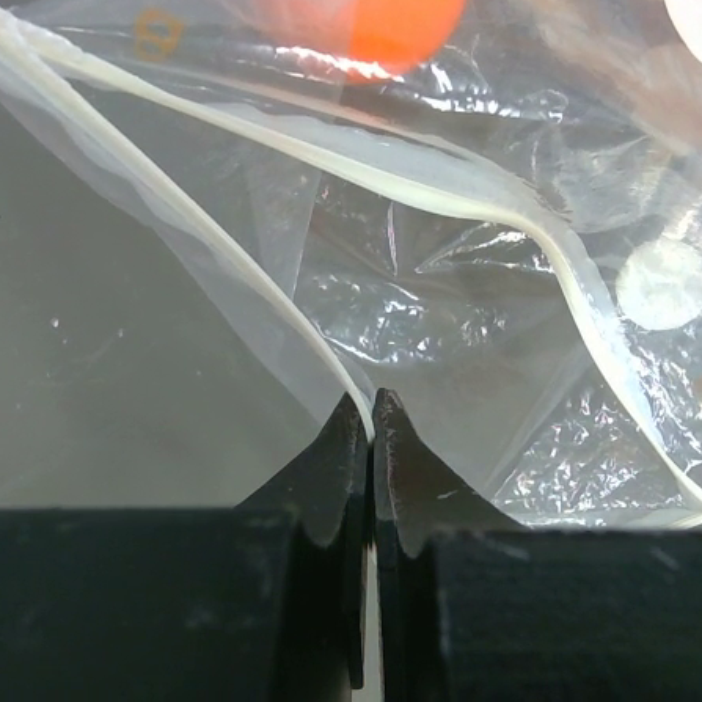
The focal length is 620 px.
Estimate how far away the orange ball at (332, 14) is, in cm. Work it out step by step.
Real size ≈ 7.5 cm
Opposite edges: (253, 14), (460, 14)
Size in the image = 460 − 253 = 207 px
Distance = focal length × real size ÷ size in the image = 620 × 7.5 ÷ 207 = 22.5 cm
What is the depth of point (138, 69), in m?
0.203
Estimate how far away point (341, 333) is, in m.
0.230
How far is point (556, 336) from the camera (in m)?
0.249
